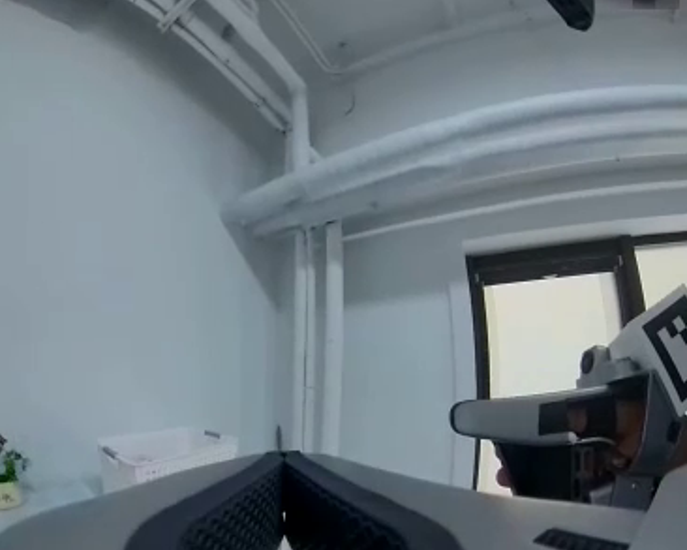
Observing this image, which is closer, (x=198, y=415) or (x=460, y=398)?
(x=198, y=415)

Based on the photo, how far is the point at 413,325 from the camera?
1453 millimetres

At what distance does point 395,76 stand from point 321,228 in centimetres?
116.2

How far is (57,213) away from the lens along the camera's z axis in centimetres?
69.0

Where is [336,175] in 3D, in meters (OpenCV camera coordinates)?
(-0.020, -0.440, 1.247)

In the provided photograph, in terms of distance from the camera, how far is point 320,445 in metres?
1.280

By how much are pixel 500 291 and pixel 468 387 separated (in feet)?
1.993

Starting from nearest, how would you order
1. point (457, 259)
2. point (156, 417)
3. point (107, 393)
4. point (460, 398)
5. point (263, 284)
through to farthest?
point (107, 393) < point (156, 417) < point (460, 398) < point (457, 259) < point (263, 284)

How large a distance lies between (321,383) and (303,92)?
165.1 centimetres

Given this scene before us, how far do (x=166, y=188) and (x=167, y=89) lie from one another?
2.111 feet

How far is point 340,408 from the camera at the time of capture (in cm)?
131.1

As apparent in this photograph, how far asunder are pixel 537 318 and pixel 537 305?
7.2 centimetres

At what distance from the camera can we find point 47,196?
2.169 feet

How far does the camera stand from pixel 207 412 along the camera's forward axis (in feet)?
3.763

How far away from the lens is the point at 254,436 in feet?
4.585

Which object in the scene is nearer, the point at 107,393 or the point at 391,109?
the point at 107,393

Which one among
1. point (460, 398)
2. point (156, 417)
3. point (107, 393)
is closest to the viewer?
point (107, 393)

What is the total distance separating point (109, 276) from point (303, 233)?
1.041m

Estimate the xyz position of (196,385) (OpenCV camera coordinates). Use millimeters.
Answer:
(-670, 510, 1120)

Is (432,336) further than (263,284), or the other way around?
(263,284)

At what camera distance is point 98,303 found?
790 millimetres

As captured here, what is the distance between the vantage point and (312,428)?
4.297 ft

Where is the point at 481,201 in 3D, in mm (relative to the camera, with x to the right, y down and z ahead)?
(726, -388, 1473)
